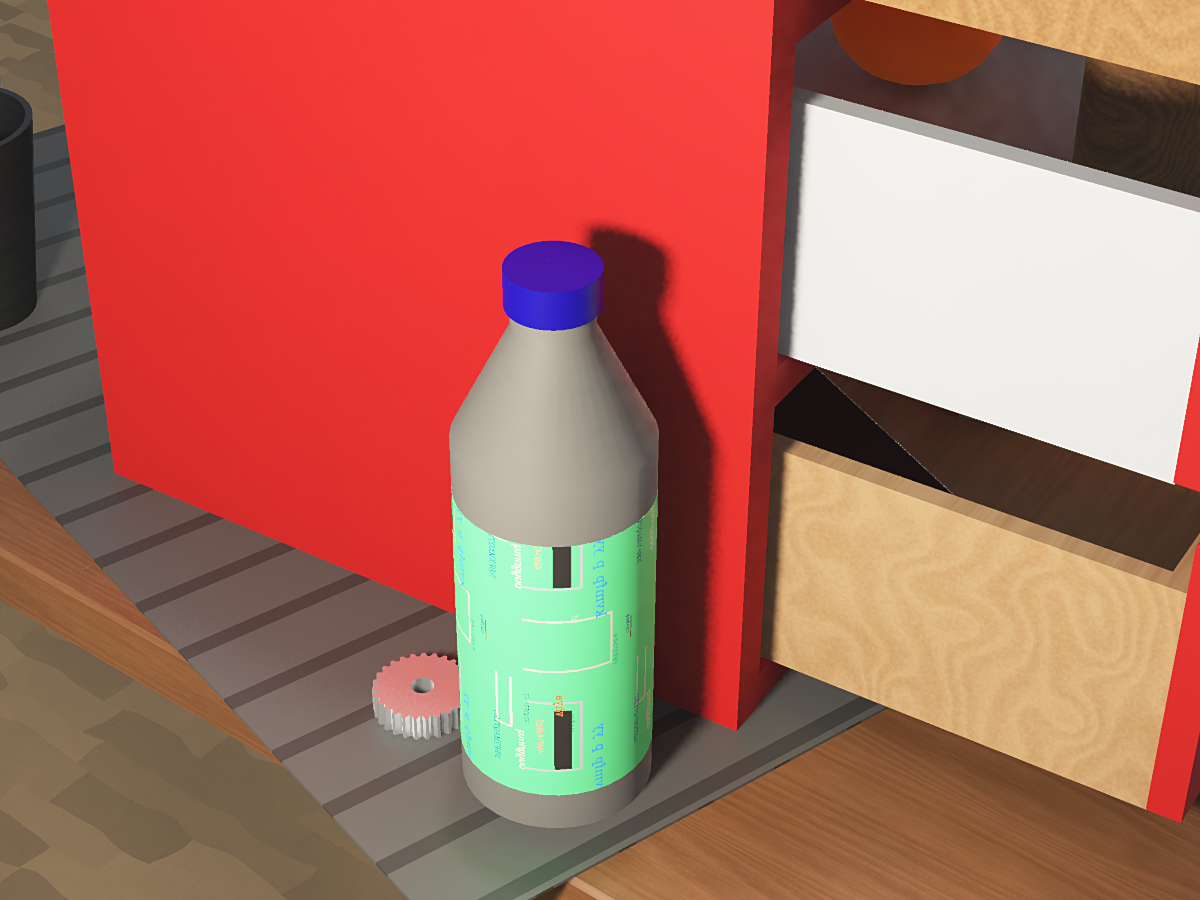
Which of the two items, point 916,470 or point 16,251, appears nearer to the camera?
point 916,470

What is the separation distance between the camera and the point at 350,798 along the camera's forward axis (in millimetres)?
784

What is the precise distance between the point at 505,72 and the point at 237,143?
0.413 feet

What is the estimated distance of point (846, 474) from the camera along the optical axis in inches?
29.89

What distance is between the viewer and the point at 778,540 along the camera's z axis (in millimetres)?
790

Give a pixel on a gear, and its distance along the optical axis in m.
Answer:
(418,696), 0.812 m

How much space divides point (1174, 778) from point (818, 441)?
0.221m

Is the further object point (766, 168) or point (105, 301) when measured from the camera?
point (105, 301)

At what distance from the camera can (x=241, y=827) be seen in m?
2.070

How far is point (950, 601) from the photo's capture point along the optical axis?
2.500 ft

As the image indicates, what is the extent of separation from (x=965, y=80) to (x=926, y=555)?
0.232 m

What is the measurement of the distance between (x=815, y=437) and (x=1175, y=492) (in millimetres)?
140

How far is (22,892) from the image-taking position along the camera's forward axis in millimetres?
2005

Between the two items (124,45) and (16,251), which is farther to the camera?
(16,251)

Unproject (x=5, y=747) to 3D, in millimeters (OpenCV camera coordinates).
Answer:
(-549, 275, 2154)

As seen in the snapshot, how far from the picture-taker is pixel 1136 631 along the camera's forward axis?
727 mm

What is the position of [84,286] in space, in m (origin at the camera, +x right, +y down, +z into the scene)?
(-0.233, -0.074, 1.054)

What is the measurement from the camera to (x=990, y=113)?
0.881m
